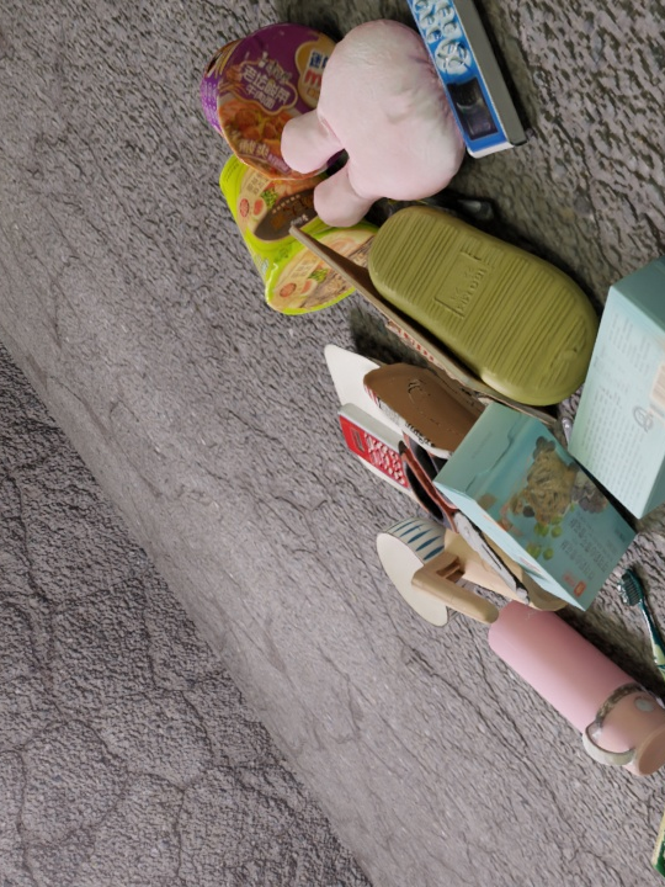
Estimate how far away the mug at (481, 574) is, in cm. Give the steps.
Opposite edges: (443, 535), (565, 606)
Real size: about 11.9 cm
Size in the image = sqrt((565 - 443)^2 + (606 - 535)^2) = 141 px
Focal length: about 1130 px
Distance from the camera = focal length * real size / size in the image = 1130 * 11.9 / 141 = 95.4 cm
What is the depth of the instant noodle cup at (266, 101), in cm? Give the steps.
Opposite edges: (274, 23), (273, 178)
Real size: about 11.9 cm
Size in the image = sqrt((274 - 273)^2 + (178 - 23)^2) = 155 px
Distance from the camera = focal length * real size / size in the image = 1130 * 11.9 / 155 = 86.8 cm
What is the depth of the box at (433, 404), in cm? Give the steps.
Opposite edges: (373, 369), (460, 448)
Real size: about 9.7 cm
Size in the image = sqrt((460 - 373)^2 + (448 - 369)^2) = 118 px
Distance from the camera = focal length * real size / size in the image = 1130 * 9.7 / 118 = 92.9 cm
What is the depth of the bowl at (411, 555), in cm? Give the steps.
Opposite edges: (425, 516), (432, 624)
Real size: about 11.1 cm
Size in the image = sqrt((432 - 425)^2 + (624 - 516)^2) = 108 px
Distance from the camera = focal length * real size / size in the image = 1130 * 11.1 / 108 = 116.1 cm
